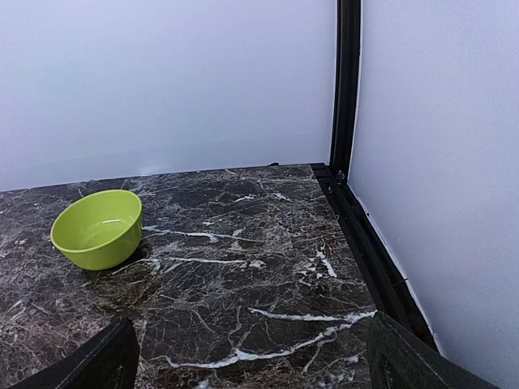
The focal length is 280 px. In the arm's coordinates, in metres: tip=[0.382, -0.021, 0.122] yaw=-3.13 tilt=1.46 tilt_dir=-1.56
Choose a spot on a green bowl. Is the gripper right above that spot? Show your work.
Green bowl: pixel (98, 231)
Where the gripper would land: below the picture
Error right in the picture ≈ -0.195 m
Error up in the picture ≈ 0.184 m
Picture right, in the arm's axes = (cos(yaw), sin(yaw)) = (cos(-3.13), sin(-3.13)) = (-1.000, -0.012)
Picture up, in the arm's axes = (-sin(yaw), cos(yaw)) = (0.012, -1.000)
Move = error right · picture right + error up · picture up = -0.195 · (-1.000, -0.012) + 0.184 · (0.012, -1.000) = (0.197, -0.182) m
Target = tip + move = (0.382, -0.021) + (0.197, -0.182) = (0.579, -0.203) m
Distance to move = √(0.197² + (-0.182)²) = 0.268 m
Lined up (within 0.02 m)? 0.268 ≥ 0.02, so no
